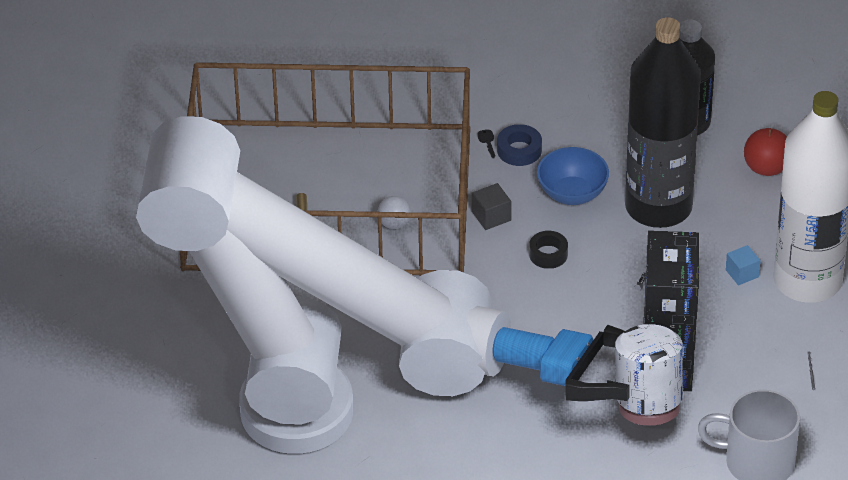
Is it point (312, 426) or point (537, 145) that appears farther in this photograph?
point (537, 145)

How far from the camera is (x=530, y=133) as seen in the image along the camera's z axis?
4412 mm

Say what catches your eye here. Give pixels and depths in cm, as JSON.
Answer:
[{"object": "bowl", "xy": [573, 175], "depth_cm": 437.6}, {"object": "key", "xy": [487, 139], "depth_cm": 442.7}]

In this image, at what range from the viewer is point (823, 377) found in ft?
13.549

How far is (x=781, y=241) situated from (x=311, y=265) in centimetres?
63.8

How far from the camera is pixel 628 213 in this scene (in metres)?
4.332

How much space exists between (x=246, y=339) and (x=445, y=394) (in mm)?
278

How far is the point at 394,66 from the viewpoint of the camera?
4370 mm

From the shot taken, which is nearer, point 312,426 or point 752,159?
point 312,426

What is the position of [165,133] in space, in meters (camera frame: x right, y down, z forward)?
(-0.296, -0.122, 3.824)

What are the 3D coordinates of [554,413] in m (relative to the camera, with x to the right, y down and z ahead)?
(0.160, 0.212, 4.095)

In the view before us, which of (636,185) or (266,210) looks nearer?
(266,210)

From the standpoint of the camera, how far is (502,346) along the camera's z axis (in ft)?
13.269

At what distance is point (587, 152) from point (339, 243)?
0.546m

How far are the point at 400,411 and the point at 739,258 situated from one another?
485 mm

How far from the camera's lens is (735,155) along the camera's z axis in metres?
4.405

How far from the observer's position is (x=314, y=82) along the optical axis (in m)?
4.394

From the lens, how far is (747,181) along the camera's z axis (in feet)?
14.339
